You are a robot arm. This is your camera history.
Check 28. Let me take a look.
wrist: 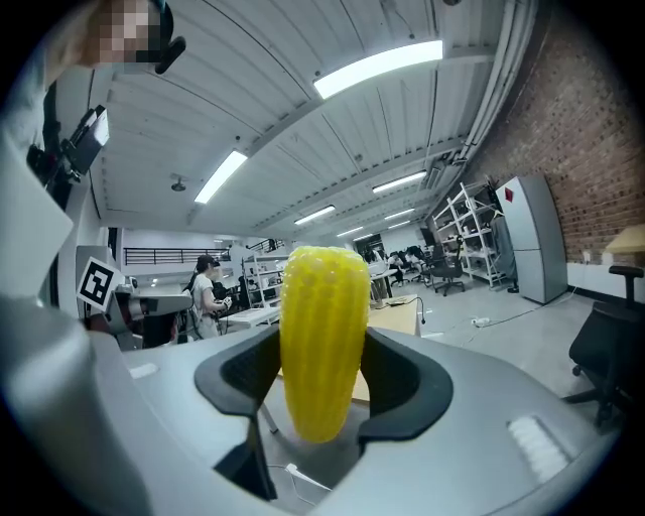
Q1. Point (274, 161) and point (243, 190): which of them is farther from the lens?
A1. point (243, 190)

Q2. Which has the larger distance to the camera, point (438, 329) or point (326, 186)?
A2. point (326, 186)

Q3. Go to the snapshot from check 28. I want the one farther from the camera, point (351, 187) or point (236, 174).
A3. point (351, 187)

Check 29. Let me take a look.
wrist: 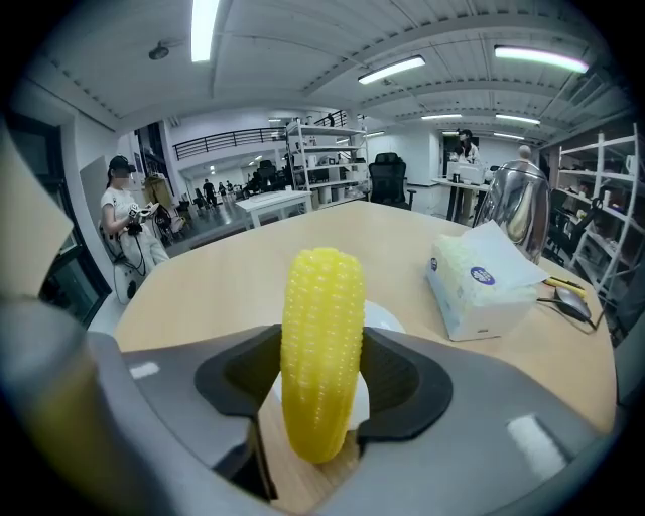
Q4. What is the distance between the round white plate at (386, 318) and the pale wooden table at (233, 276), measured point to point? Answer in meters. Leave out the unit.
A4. 0.3

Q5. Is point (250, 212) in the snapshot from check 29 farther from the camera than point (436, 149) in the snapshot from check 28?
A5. no

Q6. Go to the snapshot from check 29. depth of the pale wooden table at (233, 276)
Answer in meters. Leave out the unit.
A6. 0.3

